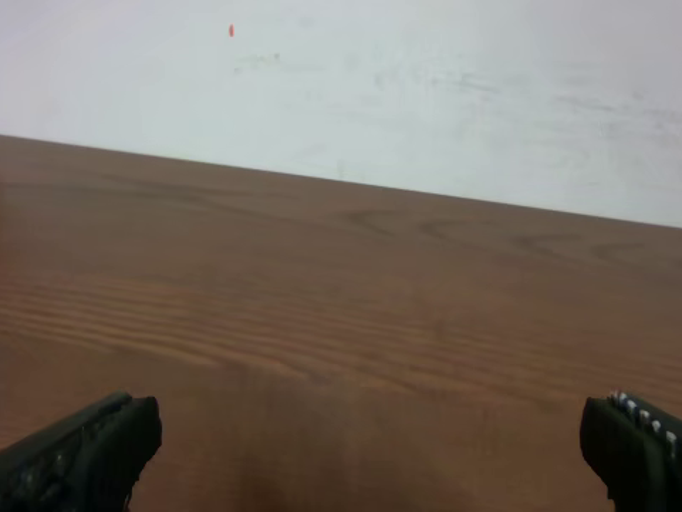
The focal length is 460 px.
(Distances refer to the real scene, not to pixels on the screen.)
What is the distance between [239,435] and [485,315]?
230mm

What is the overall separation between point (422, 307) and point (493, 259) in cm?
12.9

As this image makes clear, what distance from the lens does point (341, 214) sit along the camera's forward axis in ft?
1.79

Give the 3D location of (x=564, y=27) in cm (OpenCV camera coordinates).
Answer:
(25.1, -25.6, 49.7)

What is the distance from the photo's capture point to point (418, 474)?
0.878ft

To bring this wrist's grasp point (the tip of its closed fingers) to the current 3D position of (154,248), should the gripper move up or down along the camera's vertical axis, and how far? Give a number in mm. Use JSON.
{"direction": "up", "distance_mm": 41}

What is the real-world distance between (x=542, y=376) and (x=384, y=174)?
1.159ft

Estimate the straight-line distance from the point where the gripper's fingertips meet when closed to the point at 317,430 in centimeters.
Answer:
21.0

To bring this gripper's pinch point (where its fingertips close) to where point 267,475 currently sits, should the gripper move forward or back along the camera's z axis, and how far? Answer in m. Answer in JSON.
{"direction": "forward", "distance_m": 0.167}

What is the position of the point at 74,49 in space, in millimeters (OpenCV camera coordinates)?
(-325, -253, 585)

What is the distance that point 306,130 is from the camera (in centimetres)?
59.9

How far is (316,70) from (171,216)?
0.794ft

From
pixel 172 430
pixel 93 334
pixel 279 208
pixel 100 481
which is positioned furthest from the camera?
pixel 279 208

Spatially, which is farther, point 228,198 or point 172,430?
point 228,198

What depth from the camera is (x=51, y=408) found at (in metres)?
0.29

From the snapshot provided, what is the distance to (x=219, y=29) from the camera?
55.0 cm

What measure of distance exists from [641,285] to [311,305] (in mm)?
350

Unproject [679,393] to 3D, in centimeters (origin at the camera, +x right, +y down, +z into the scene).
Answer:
(26.3, 10.6, 33.6)

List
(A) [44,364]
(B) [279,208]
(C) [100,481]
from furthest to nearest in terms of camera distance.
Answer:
(B) [279,208]
(A) [44,364]
(C) [100,481]

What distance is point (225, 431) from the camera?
285mm

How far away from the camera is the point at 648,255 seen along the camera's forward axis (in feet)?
1.71

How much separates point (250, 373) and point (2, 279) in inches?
9.21

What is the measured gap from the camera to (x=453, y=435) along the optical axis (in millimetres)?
292

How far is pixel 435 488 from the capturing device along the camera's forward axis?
26.1 centimetres

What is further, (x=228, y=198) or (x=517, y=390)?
(x=228, y=198)

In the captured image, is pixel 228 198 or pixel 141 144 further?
pixel 141 144

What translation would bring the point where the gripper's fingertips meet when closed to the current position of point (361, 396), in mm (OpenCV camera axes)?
(8, 62, 220)
